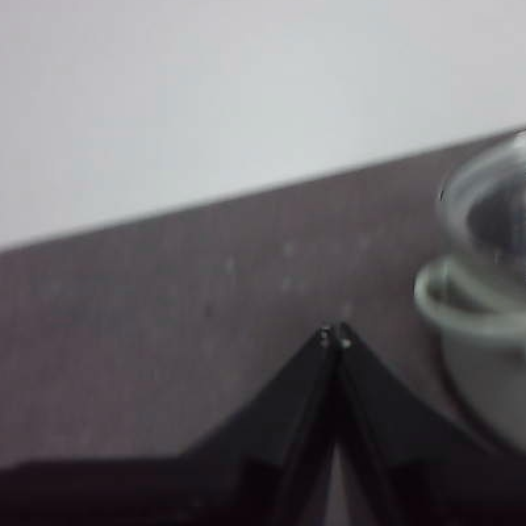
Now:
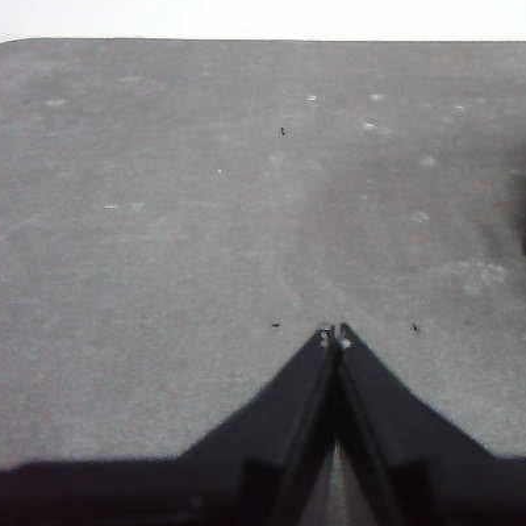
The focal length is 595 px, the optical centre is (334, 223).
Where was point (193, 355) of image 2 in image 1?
out of view
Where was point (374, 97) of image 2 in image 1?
[287, 251]
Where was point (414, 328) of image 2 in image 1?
hidden
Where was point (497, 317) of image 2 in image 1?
hidden
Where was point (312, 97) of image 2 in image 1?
[230, 265]
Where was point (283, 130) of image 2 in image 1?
[210, 311]
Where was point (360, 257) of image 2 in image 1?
hidden
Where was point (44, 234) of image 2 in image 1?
hidden
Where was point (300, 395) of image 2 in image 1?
on the gripper
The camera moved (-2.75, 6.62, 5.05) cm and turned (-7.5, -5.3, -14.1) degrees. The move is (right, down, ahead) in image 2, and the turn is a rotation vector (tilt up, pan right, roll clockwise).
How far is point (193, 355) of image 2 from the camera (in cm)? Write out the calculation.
Same point in image 1: out of view, so can't triangulate
Estimated depth ≈ 29.5 cm
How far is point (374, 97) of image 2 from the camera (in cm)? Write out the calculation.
Same point in image 1: (287, 251)
Lens distortion: small
With the camera's turn undone = (287, 251) rotated by (7.5, 5.3, 14.1) degrees = (346, 168)
Parallax in y = 168 − 97 = 71 px
Pixels from centre = 168 − 223 = -55 px
Depth = (focal length × move down − pixels from centre × move ahead) ÷ parallax = (595 × 6.62 − (-55) × 5.05) ÷ 71 = (3938.9 − (-277.75)) ÷ 71 = 4216.65 ÷ 71 = 59.4 cm
